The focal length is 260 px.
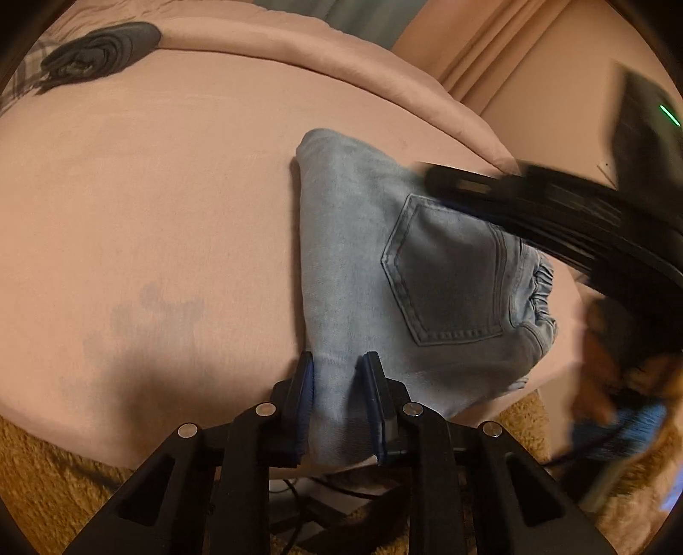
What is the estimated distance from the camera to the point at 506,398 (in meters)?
0.18

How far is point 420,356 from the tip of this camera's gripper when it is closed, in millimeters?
45

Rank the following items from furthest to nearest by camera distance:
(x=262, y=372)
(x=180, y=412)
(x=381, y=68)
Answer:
(x=381, y=68), (x=262, y=372), (x=180, y=412)

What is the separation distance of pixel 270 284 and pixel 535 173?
0.13 metres

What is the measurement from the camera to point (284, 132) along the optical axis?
0.764ft

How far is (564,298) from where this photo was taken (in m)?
0.41

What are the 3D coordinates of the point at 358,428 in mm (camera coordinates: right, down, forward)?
(8, 60, 105)

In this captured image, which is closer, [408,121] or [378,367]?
[378,367]

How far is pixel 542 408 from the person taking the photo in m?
0.25

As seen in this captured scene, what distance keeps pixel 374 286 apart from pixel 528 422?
0.939 ft

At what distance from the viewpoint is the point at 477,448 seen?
5.9cm

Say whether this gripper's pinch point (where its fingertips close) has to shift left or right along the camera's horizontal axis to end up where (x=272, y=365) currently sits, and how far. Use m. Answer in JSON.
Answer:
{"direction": "left", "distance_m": 0.033}

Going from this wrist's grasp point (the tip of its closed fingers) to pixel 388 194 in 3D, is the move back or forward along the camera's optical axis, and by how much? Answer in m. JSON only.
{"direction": "forward", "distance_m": 0.024}

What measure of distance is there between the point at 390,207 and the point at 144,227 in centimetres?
15.0

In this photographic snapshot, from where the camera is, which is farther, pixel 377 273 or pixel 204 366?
pixel 377 273

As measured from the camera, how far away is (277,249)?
0.509 feet

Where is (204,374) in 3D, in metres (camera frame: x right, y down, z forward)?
(-0.061, 0.037, 0.103)

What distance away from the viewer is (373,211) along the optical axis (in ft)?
0.49

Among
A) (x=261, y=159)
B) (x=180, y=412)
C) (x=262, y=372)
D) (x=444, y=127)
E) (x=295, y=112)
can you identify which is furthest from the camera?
(x=444, y=127)

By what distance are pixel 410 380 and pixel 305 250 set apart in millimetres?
90

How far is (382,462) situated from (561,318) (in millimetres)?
469

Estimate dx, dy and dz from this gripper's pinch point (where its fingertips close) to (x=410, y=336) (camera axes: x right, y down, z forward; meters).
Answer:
(0.039, -0.010, 0.010)

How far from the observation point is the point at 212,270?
129 millimetres

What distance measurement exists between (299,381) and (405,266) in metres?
0.09

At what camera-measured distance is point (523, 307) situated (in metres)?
0.17

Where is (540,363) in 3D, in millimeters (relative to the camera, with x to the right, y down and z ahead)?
(236, 85, 237)
